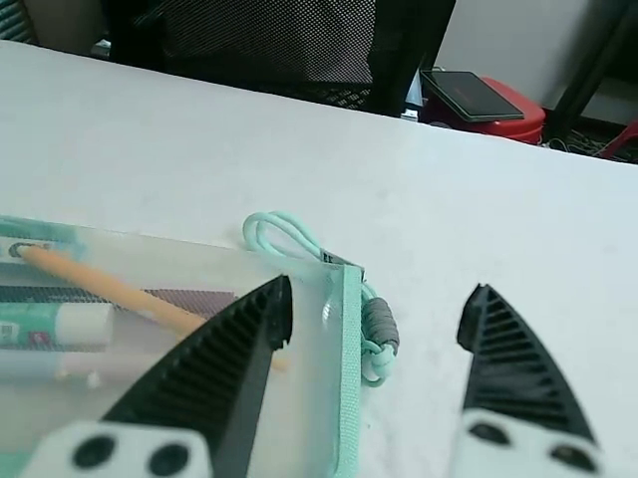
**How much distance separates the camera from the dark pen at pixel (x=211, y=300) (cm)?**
25.9 cm

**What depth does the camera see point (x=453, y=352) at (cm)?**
27.3 cm

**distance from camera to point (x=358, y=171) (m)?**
0.404 m

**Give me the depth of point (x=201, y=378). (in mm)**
94 mm

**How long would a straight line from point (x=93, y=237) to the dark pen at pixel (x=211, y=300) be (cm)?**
9.0 cm

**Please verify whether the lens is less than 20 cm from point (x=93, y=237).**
nope

